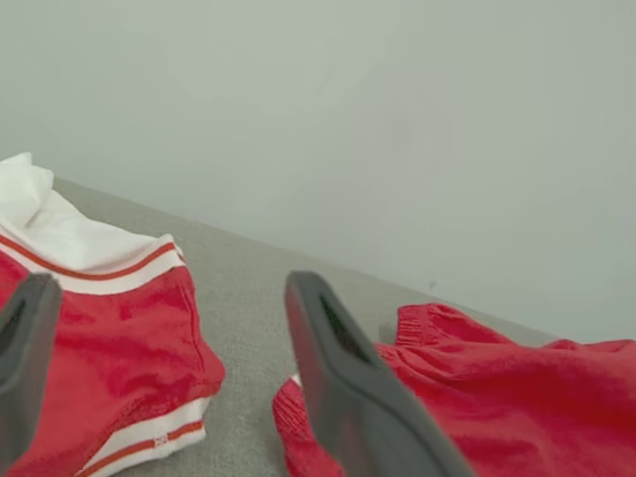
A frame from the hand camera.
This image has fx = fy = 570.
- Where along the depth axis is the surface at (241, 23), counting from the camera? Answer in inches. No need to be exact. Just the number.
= 26
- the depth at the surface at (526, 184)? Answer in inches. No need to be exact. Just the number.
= 30
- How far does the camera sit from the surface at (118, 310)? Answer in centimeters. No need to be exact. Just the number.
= 23
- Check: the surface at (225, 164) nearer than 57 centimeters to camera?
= No.
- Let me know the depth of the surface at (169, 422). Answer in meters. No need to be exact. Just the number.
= 0.21
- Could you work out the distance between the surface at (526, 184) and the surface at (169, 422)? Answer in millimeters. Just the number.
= 644
